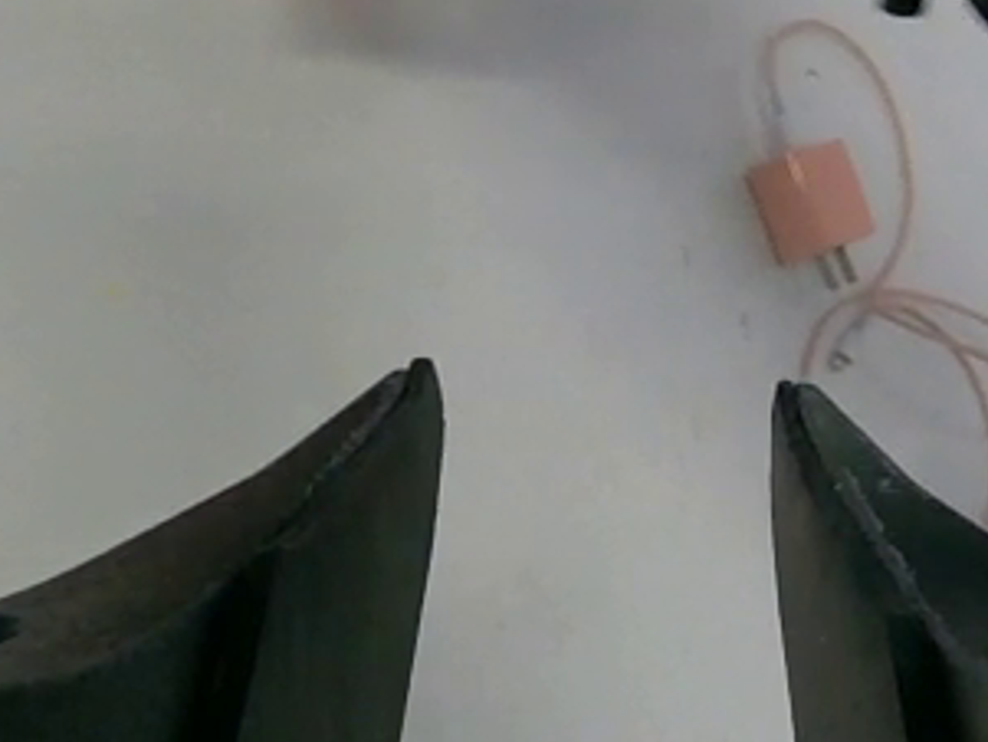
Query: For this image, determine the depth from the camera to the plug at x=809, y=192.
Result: roughly 51.0 centimetres
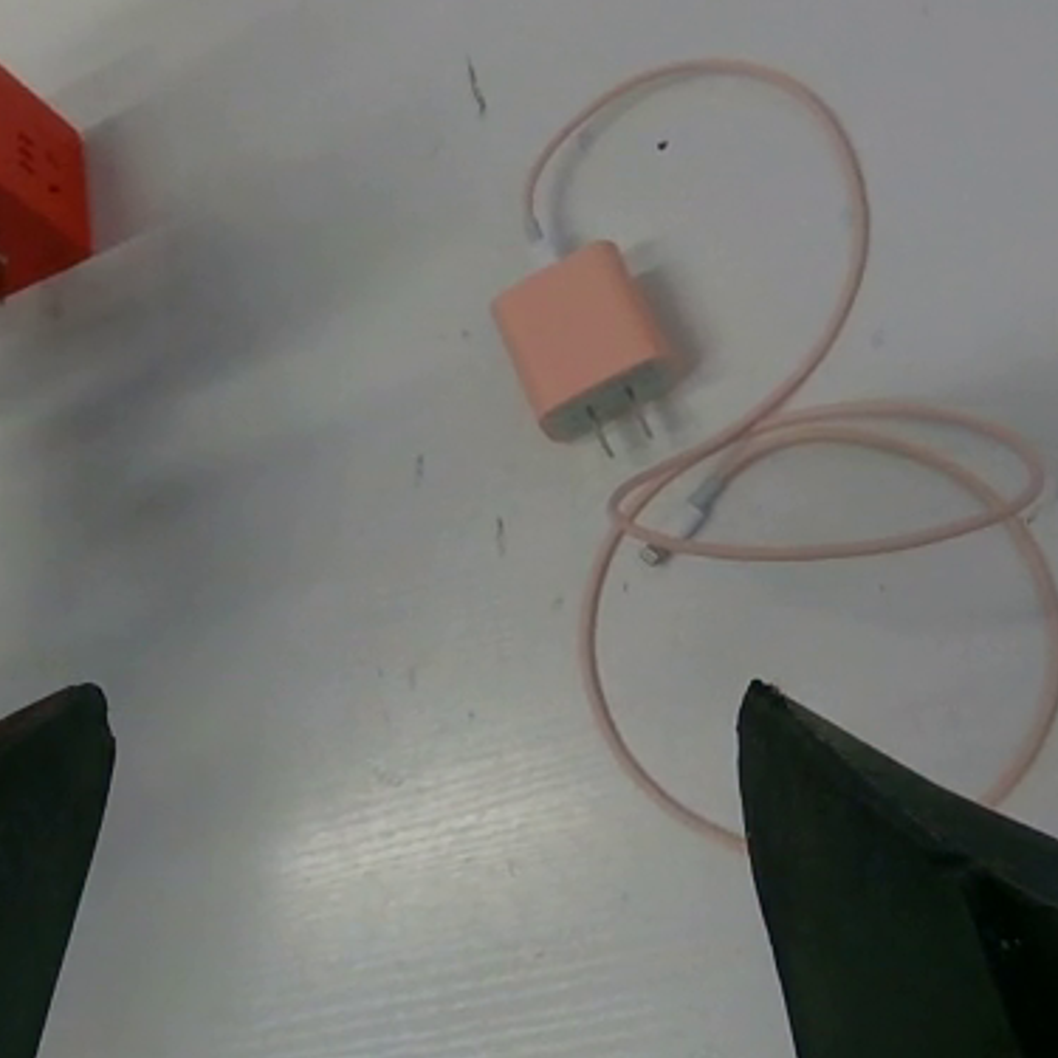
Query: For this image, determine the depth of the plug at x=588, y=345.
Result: roughly 31.4 centimetres
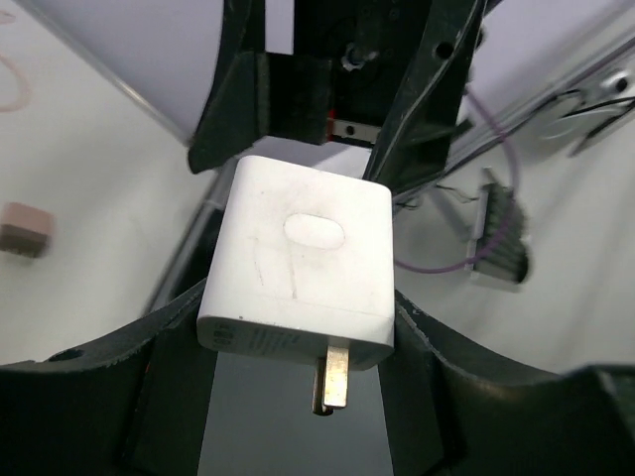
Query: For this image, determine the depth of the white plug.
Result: roughly 10.3 centimetres
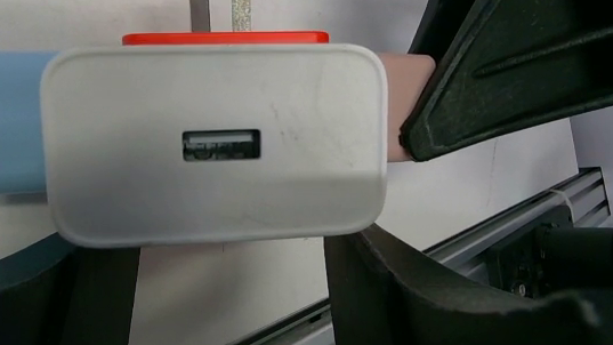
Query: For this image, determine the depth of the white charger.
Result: roughly 7.6 centimetres
